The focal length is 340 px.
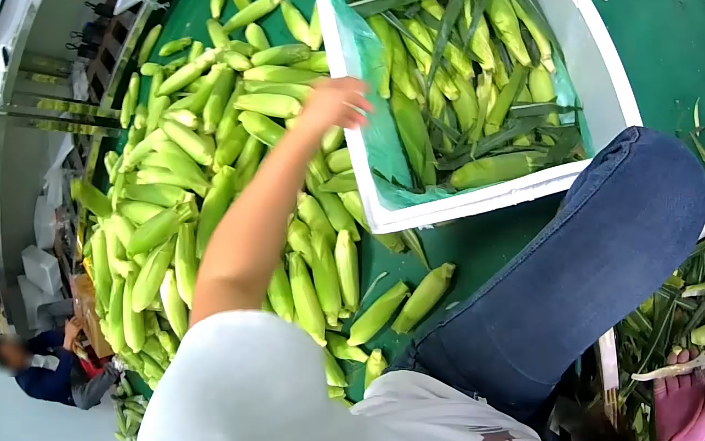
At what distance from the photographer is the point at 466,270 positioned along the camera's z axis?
78.2 centimetres

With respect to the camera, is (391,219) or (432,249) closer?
(391,219)

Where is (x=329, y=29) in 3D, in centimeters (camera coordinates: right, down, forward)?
(-4.8, -33.9, 53.3)

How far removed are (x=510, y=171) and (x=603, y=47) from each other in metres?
0.307

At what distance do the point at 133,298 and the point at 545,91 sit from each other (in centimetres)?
106.7

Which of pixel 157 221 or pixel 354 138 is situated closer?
pixel 354 138

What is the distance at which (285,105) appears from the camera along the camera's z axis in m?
0.769

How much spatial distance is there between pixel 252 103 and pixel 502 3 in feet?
2.134

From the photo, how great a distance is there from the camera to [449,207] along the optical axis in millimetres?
465

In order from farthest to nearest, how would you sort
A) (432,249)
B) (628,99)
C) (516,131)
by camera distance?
(432,249), (516,131), (628,99)

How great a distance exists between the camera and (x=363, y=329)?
2.760 feet

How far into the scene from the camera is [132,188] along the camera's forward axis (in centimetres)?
78.3

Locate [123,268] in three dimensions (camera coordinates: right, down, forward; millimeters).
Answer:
(-623, 140, 754)

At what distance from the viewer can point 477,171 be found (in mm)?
631

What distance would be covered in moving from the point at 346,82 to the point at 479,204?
0.253 m

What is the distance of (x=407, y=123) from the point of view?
0.657 meters

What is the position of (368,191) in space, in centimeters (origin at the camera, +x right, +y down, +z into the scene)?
(2.4, -4.5, 52.2)

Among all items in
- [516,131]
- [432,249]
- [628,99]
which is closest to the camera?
[628,99]

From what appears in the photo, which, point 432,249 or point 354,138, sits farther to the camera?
point 432,249

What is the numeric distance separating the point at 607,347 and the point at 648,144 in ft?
0.914

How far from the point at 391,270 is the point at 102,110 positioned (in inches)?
66.84

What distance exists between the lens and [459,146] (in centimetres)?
66.4

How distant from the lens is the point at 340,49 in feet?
1.735
